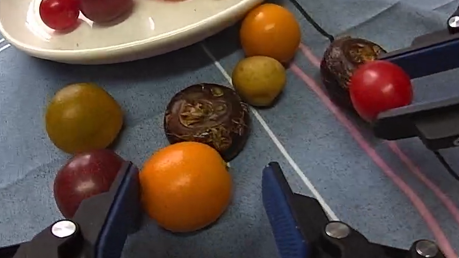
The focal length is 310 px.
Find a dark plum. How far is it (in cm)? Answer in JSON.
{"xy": [84, 181], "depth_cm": 11.7}
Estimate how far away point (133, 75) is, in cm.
19.2
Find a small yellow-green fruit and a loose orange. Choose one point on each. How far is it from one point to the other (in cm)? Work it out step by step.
Small yellow-green fruit: pixel (258, 81), depth: about 15.4 cm
Loose orange: pixel (186, 186), depth: about 11.4 cm
Difference across the image: about 5.3 cm
Depth difference = 15.4 - 11.4 = 4.0 cm
Straight-line distance = sqrt(difference across the image^2 + depth difference^2) = sqrt(5.3^2 + 4.0^2) = 6.6 cm
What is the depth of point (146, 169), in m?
0.12
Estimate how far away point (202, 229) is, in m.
0.13
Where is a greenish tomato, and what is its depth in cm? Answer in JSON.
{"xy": [84, 117], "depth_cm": 14.5}
